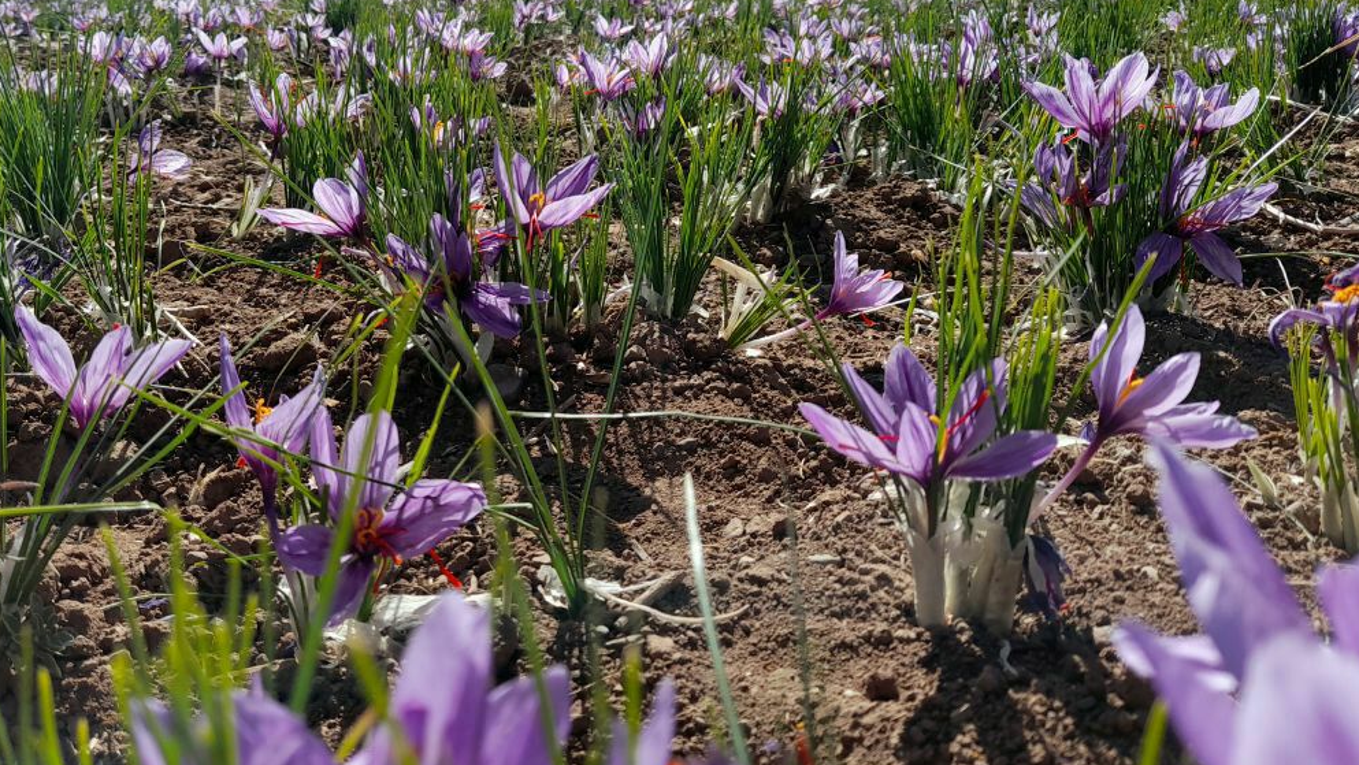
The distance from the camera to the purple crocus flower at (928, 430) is 36.5 cm.
